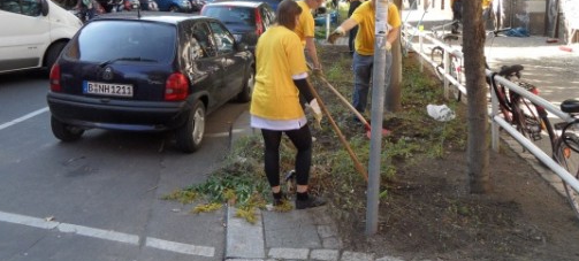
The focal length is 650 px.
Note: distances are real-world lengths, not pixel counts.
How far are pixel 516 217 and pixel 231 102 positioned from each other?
5.95m

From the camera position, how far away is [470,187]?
521 centimetres

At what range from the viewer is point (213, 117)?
29.4ft

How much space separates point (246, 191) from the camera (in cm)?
550

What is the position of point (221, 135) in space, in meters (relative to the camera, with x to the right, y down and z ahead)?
(-0.82, 0.06, 7.92)

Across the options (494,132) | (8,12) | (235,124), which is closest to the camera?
(494,132)

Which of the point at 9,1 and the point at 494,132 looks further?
the point at 9,1

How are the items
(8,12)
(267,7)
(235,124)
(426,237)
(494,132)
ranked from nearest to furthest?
(426,237) < (494,132) < (235,124) < (8,12) < (267,7)

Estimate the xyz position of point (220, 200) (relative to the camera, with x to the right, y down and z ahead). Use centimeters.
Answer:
(-57, 58, 542)

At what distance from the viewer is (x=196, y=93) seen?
6914 mm

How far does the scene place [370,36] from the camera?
7.67m

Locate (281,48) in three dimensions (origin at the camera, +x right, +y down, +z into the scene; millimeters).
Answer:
(-58, -586, 4671)

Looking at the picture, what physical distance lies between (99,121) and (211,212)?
2.11m

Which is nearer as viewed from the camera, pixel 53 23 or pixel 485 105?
pixel 485 105

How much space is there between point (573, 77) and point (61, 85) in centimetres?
916

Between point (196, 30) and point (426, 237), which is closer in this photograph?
point (426, 237)

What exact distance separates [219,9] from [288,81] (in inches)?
336

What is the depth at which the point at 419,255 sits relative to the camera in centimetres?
419

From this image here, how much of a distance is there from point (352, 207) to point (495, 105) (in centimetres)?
224

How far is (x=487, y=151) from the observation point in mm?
5158

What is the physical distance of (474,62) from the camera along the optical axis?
4952 mm

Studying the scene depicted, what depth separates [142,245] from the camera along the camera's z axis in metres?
4.57

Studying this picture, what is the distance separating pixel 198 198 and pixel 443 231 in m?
2.09
